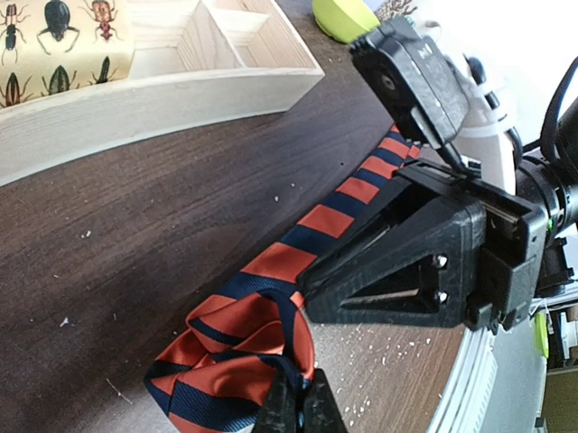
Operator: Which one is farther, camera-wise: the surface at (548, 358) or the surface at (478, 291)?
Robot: The surface at (548, 358)
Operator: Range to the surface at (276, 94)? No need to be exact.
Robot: 215 mm
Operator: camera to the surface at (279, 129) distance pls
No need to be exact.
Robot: 246 mm
